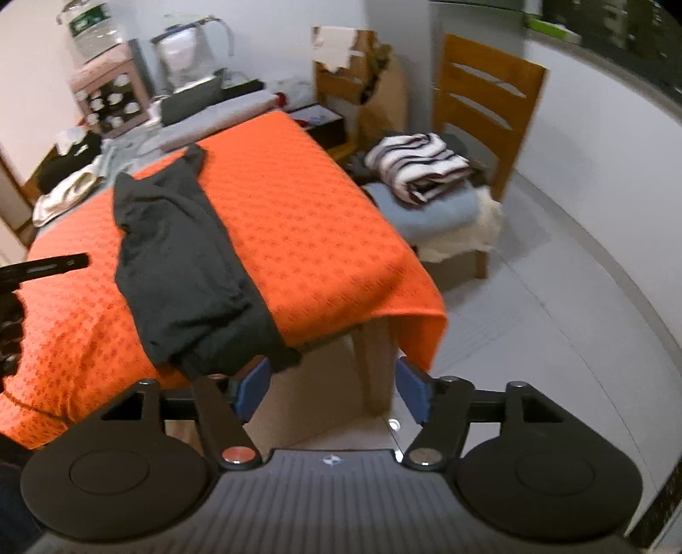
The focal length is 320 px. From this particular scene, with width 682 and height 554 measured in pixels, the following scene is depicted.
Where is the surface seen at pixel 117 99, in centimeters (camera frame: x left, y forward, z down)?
(79.3, 80.5, -68.3)

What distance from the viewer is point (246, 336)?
13.17 inches

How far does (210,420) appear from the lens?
68 mm

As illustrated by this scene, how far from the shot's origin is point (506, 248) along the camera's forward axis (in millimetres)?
1279

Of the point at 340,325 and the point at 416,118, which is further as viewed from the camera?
the point at 416,118

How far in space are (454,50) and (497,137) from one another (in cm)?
32.6

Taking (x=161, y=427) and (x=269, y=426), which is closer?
(x=161, y=427)

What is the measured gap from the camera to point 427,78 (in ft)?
3.411

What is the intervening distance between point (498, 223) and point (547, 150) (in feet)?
2.447

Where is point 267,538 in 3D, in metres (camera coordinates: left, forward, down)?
(0.010, 0.036, 0.038)

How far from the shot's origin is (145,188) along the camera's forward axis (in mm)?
506

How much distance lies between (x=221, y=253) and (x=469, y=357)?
952 millimetres

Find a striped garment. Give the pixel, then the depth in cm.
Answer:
(420, 164), 70.2 cm

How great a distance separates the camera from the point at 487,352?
40.90 inches

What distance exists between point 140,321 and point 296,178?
31.9 cm

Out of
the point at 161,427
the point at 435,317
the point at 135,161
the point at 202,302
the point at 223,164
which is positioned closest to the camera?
the point at 161,427

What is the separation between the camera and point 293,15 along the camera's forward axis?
0.999m

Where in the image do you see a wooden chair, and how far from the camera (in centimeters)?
(486, 98), 75.0 centimeters

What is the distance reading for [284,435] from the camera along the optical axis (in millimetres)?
971
